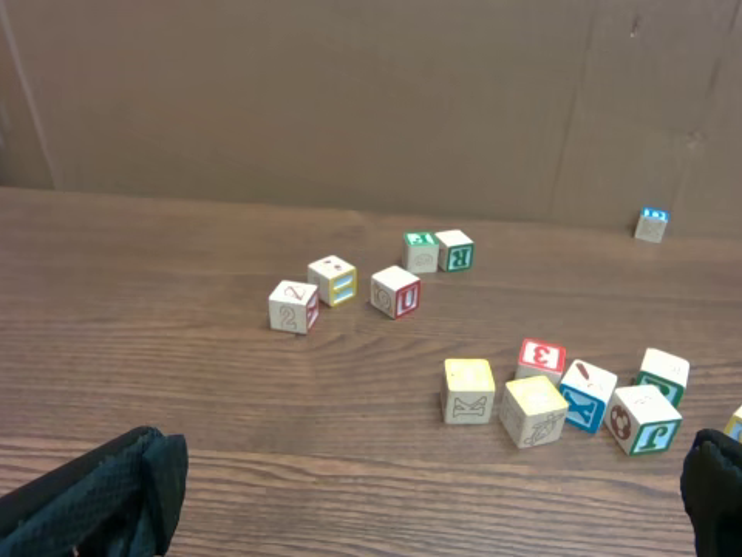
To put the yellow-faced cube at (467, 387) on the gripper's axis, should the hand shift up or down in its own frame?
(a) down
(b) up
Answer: a
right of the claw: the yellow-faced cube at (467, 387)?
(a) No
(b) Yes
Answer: b
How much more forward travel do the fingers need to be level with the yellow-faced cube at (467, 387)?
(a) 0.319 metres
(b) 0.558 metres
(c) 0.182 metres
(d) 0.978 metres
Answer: c
